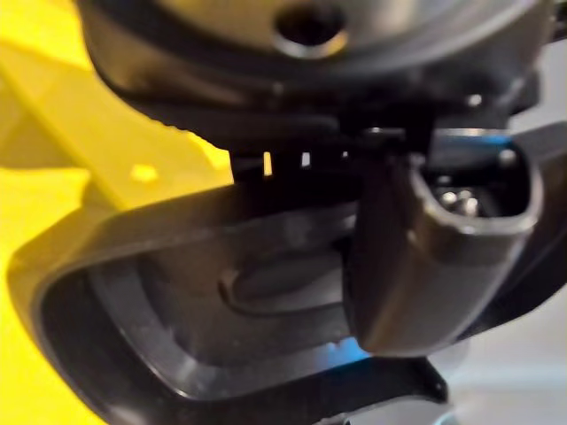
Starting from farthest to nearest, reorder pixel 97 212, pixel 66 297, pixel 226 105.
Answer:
pixel 97 212
pixel 66 297
pixel 226 105

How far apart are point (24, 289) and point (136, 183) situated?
7.0 cm

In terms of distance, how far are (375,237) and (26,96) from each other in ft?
0.488

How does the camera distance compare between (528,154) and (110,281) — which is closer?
(528,154)

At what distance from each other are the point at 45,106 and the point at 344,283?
0.145m

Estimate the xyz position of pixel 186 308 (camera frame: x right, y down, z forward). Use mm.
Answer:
(-51, 38, 123)

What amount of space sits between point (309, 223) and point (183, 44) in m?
0.058

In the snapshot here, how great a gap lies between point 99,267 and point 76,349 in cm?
3.3

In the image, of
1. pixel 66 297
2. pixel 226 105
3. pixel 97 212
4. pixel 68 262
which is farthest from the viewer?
pixel 97 212

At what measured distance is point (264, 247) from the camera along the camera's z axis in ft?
0.318

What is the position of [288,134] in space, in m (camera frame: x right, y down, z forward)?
(-0.002, -0.020, 0.057)

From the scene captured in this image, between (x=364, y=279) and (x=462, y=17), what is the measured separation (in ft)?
0.170

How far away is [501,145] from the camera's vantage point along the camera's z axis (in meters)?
0.049

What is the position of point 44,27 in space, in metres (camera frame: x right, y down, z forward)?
(-0.114, -0.091, 0.116)

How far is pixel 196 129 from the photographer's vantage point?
0.184 ft

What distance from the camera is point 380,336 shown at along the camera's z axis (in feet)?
0.218

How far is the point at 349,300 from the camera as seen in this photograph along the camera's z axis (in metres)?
0.075

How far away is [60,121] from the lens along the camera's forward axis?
118 millimetres

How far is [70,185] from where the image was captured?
0.384 feet

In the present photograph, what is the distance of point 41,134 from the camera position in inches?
4.35

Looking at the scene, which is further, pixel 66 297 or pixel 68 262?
pixel 66 297

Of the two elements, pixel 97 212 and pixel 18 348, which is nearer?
pixel 18 348

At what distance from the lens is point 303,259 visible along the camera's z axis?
10.5 cm
